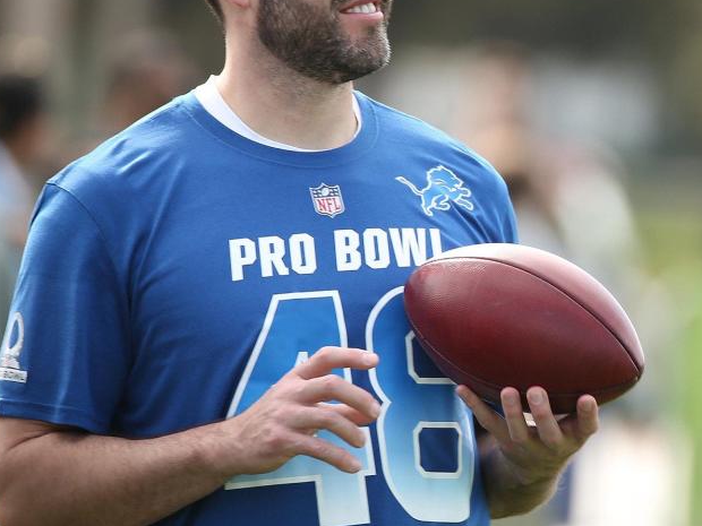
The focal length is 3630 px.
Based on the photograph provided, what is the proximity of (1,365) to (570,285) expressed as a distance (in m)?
1.17

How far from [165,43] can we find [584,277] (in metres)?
13.7

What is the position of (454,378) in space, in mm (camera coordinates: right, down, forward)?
(202, 225, 7086)

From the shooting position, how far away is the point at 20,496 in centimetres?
671

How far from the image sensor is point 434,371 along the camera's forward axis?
23.5 feet

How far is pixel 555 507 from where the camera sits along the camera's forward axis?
63.8 ft

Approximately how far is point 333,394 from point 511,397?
1.99ft

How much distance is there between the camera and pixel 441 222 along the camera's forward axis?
737 cm

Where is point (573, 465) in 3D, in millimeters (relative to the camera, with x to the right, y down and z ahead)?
(1206, 1099, 19706)

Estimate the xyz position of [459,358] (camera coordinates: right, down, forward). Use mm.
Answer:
(208, 183, 6984)

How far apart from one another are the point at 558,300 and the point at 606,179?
73.6ft

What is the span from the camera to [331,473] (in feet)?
22.2

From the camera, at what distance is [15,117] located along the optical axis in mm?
15180

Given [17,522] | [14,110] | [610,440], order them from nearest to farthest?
1. [17,522]
2. [14,110]
3. [610,440]

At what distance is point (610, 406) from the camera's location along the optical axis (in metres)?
27.9

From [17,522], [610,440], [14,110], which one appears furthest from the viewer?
[610,440]

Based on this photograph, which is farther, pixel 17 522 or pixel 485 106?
pixel 485 106

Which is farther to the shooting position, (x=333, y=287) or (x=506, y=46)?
(x=506, y=46)

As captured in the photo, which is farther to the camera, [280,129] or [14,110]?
[14,110]

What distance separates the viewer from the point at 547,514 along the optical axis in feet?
58.3

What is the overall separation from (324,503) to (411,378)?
17.1 inches

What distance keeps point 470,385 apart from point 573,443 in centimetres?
23

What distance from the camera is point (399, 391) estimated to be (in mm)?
7012
